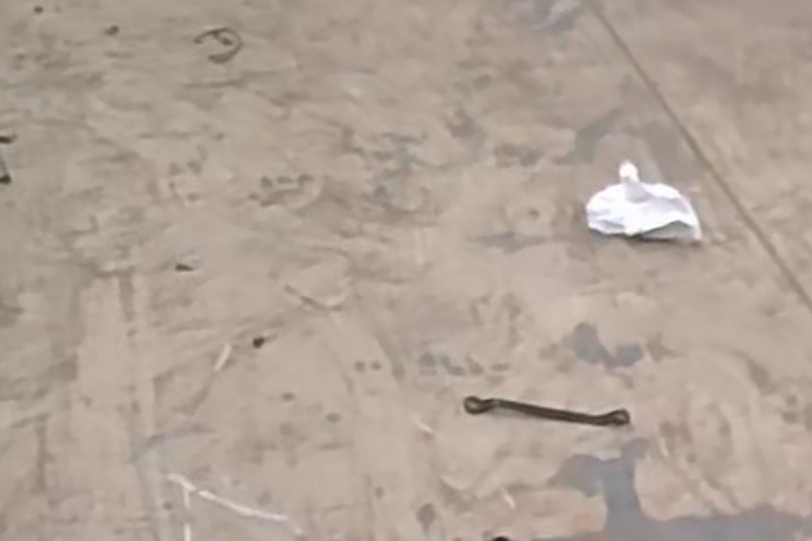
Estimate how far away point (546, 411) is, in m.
1.028
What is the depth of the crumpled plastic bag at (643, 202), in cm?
117.1
